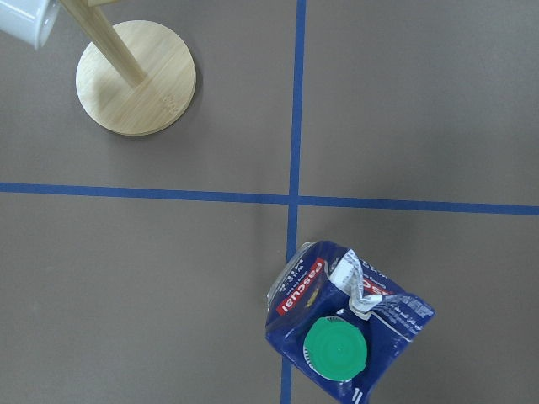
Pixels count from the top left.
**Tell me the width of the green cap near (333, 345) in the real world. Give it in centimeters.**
3.4 cm.

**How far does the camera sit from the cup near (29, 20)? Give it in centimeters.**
28.1 cm.

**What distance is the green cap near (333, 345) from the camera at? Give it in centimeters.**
20.4 cm.

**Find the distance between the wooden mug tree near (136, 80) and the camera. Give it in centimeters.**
39.9 cm.

